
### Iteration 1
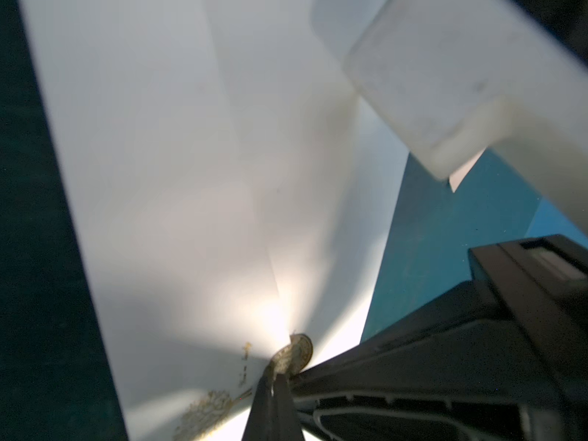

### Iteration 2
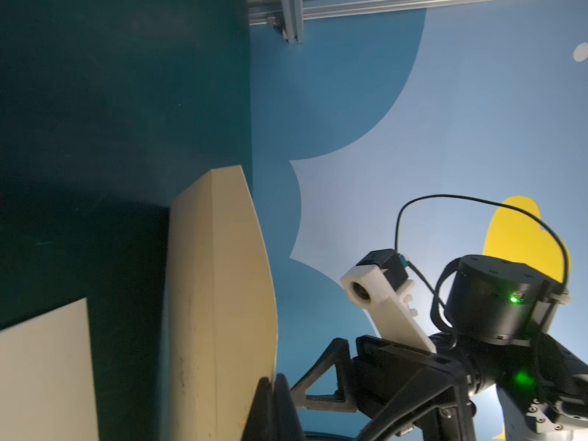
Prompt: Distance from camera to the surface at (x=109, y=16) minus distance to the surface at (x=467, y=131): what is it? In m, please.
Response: -0.380m

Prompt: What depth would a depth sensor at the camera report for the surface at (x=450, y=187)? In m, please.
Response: 0.538m

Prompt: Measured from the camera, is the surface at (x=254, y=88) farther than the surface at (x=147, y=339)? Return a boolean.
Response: True

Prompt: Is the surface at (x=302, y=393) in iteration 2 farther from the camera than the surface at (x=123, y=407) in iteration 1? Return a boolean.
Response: True

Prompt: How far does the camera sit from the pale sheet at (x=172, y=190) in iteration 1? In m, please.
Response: 0.048m

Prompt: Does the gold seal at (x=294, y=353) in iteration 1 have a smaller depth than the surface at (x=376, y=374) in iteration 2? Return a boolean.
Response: True

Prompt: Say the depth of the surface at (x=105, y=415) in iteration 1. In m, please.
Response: 0.054m

